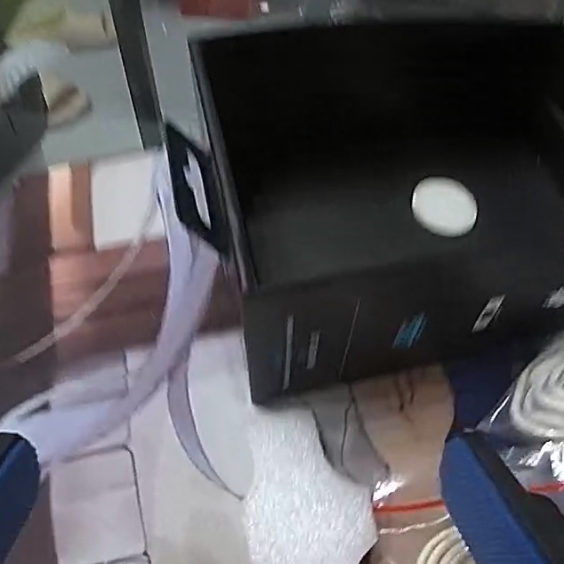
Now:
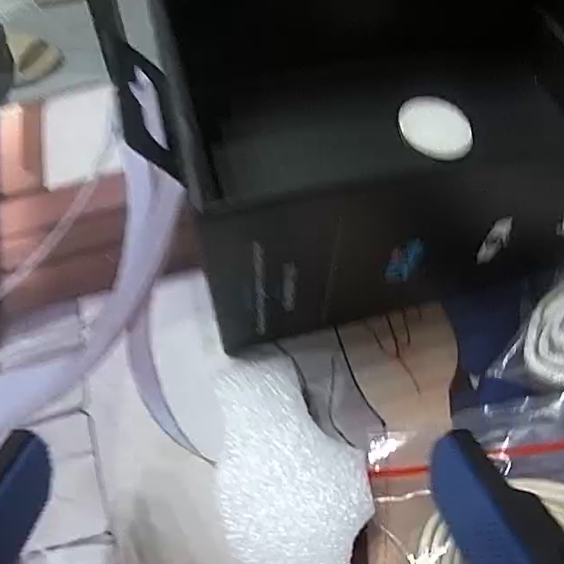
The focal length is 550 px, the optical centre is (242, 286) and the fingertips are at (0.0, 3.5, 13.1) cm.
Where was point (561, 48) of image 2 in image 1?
[561, 132]
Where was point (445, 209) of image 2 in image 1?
[448, 288]
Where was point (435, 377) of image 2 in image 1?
[433, 429]
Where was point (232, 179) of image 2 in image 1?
[265, 253]
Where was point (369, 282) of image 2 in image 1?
[380, 348]
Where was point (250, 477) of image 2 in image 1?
[273, 507]
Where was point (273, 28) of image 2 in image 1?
[303, 113]
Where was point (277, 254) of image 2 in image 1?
[304, 324]
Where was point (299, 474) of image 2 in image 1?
[314, 506]
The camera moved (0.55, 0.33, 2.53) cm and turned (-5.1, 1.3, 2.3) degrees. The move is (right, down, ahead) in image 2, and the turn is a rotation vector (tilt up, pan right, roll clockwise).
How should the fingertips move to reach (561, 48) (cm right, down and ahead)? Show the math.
Match in image 1: (561, 132)
Lens distortion: too large to triangulate
Depth ≈ 17.0 cm
Right of the camera ≈ 12.3 cm
Down from the camera ≈ -9.2 cm
Offset = (right, down, depth) - fingertips = (12.3, -9.2, 17.0) - (0.0, 3.5, 13.1) = (12.3, -12.7, 3.9) cm
Between the fingers? no
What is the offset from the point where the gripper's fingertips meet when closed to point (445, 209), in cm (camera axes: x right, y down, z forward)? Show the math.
Match in image 1: (448, 288)
Lens distortion: too large to triangulate
Depth ≈ 11.3 cm
Right of the camera ≈ 4.4 cm
Down from the camera ≈ -1.7 cm
Offset = (right, down, depth) - fingertips = (4.4, -1.7, 11.3) - (0.0, 3.5, 13.1) = (4.4, -5.2, -1.8) cm
Between the fingers? no
